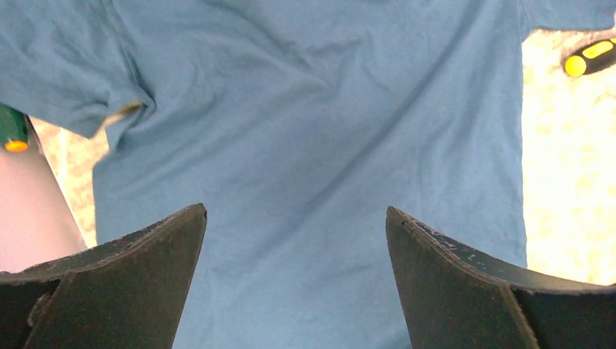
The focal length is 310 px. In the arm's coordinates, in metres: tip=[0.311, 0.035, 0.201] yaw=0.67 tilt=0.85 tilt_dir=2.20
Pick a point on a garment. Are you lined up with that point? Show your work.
Garment: pixel (330, 109)
Spot straight below the gripper: (294, 185)
Gap right in the image: about 0.035 m
Gap up in the image: about 0.078 m
Image right, in the arm's axes = (cos(yaw), sin(yaw)) = (cos(0.67), sin(0.67)) = (0.784, 0.621)
Image up, in the arm's axes = (-sin(yaw), cos(yaw)) = (-0.621, 0.784)
Move = gap right * image right + gap up * image up = 0.035 * (0.784, 0.621) + 0.078 * (-0.621, 0.784) = (-0.021, 0.083) m
Target = tip + move = (0.311, 0.035) + (-0.021, 0.083) = (0.290, 0.118) m
Length of the move = sqrt((-0.021)^2 + 0.083^2) = 0.086 m
Lined up (within 0.02 m)? 0.086 >= 0.02, so no
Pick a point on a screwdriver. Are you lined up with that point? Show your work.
Screwdriver: pixel (593, 58)
Spot straight below the gripper: (294, 185)
Gap right in the image: about 0.306 m
Gap up in the image: about 0.135 m
Image right, in the arm's axes = (cos(yaw), sin(yaw)) = (cos(0.67), sin(0.67)) = (0.784, 0.621)
Image up, in the arm's axes = (-sin(yaw), cos(yaw)) = (-0.621, 0.784)
Move = gap right * image right + gap up * image up = 0.306 * (0.784, 0.621) + 0.135 * (-0.621, 0.784) = (0.156, 0.296) m
Target = tip + move = (0.311, 0.035) + (0.156, 0.296) = (0.467, 0.331) m
Length of the move = sqrt(0.156^2 + 0.296^2) = 0.335 m
Lined up (within 0.02 m)? 0.335 >= 0.02, so no
